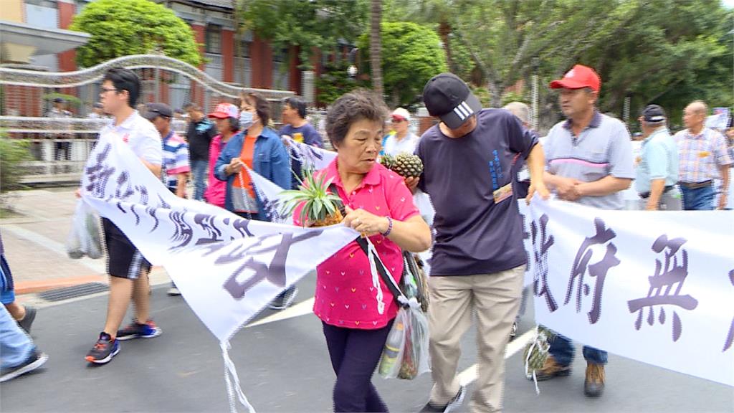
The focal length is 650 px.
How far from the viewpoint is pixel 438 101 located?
3.16 m

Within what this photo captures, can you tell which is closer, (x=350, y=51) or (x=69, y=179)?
(x=69, y=179)

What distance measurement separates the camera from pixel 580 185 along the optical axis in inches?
152

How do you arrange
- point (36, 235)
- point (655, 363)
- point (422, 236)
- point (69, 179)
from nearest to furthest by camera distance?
1. point (422, 236)
2. point (655, 363)
3. point (36, 235)
4. point (69, 179)

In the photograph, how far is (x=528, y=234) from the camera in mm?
4250

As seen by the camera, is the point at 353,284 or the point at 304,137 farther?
the point at 304,137

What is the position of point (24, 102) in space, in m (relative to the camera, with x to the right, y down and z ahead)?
(-7.45, -2.27, 14.06)

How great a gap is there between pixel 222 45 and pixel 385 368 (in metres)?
25.6

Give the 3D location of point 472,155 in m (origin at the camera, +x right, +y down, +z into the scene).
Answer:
(0.54, -0.26, 3.32)

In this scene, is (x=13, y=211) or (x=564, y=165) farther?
(x=13, y=211)

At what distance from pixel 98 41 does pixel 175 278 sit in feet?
58.2

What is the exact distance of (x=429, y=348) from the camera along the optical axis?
3.40m

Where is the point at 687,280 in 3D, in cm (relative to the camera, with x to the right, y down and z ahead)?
(168, 39, 338)

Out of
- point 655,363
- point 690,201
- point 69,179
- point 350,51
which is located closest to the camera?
point 655,363

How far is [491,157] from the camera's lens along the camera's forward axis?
3330 millimetres

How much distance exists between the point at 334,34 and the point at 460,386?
24.0 m

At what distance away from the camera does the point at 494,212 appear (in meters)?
3.35

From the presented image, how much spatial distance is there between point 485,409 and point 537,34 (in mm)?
20347

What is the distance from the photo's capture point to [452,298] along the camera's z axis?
339 cm

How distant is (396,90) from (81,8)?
13.5 m

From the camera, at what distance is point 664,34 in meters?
27.8

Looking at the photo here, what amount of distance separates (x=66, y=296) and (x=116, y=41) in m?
14.3

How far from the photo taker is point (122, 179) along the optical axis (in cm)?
446
